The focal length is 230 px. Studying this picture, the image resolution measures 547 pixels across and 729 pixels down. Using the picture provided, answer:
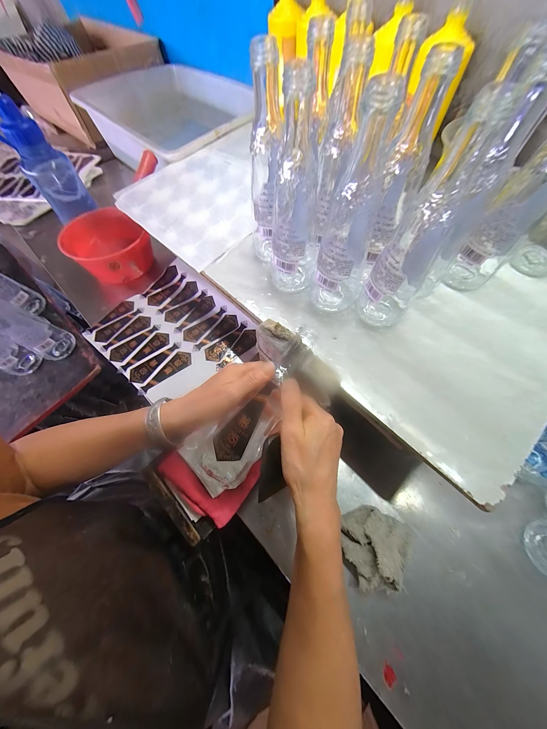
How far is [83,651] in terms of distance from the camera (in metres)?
0.17

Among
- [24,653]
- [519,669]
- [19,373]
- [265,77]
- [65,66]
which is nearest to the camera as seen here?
[24,653]

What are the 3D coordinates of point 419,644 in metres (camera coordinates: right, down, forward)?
(0.172, 0.329, 0.276)

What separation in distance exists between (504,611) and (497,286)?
0.42m

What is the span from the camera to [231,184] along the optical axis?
491mm

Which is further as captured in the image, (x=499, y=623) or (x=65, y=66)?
(x=65, y=66)

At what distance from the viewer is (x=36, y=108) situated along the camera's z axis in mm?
836

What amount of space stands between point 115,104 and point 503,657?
1.38 metres

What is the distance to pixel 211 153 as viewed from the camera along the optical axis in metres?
0.56

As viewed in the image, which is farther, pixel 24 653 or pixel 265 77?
pixel 265 77

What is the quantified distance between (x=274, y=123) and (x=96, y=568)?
468 millimetres

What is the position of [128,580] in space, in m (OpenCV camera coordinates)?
(-0.135, 0.202, 0.219)

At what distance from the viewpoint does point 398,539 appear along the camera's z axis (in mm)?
296

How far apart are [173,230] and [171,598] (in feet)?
1.74

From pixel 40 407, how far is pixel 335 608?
0.60m

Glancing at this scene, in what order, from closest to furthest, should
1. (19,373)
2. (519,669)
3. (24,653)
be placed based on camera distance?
(24,653), (519,669), (19,373)

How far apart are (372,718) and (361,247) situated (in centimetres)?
76.2

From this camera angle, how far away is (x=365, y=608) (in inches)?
11.26

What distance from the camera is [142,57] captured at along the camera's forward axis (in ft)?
2.55

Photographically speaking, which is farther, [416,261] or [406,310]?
[406,310]

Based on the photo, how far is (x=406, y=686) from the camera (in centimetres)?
25.6

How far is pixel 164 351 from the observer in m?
0.45

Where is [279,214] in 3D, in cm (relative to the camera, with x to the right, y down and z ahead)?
(0.7, -17.2, 26.9)
